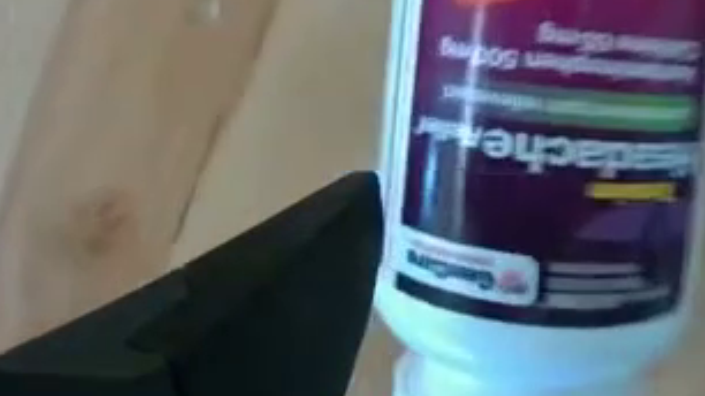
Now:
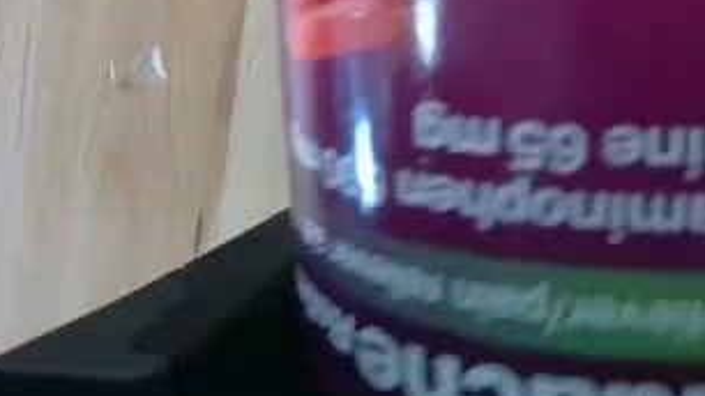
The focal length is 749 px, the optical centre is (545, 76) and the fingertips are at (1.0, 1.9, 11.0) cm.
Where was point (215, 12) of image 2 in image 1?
out of view
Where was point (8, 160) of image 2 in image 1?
[87, 50]
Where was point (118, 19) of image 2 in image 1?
out of view
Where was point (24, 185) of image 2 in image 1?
[95, 69]
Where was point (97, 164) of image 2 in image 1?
[159, 61]
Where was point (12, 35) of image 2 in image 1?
out of view
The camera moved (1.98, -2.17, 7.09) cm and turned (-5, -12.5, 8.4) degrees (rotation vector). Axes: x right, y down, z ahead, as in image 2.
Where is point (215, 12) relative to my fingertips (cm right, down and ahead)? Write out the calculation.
Same point in image 1: out of view, so can't triangulate
Estimated depth ≈ 11.5 cm
Right of the camera = (x - centre x) * depth / focal length = (215 - 545) * 11.5 / 749 = -5.1 cm
Down from the camera = (y - centre y) * depth / focal length = (12 - 76) * 11.5 / 749 = -1.0 cm
Offset = (right, down, depth) - fingertips = (-5.1, -1.0, 11.5) - (1.0, 1.9, 11.0) = (-6.1, -2.9, 0.5) cm
Between the fingers? no
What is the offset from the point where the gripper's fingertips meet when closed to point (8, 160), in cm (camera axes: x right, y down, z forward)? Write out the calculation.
Same point in image 1: (87, 50)
Lens distortion: small
Corrected for the turn = (87, 50) rotated by (5, 12.5, -8.4) degrees = (283, 40)
Disparity in x = 283 - 8 = 275 px
Pixels from centre = 283 - 545 = -262 px
Depth = (focal length * move right - pixels from centre * move ahead) / disparity = (749 * 1.98 - (-262) * 7.09) / 275 = (1483.02 - (-1857.58)) / 275 = 3340.6 / 275 = 12.1 cm
Right of the camera = (x - centre x) * depth / focal length = (8 - 545) * 12.1 / 749 = -8.7 cm
Down from the camera = (y - centre y) * depth / focal length = (160 - 76) * 12.1 / 749 = 1.4 cm
Offset = (right, down, depth) - fingertips = (-8.7, 1.4, 12.1) - (1.0, 1.9, 11.0) = (-9.7, -0.5, 1.1) cm
Between the fingers? no
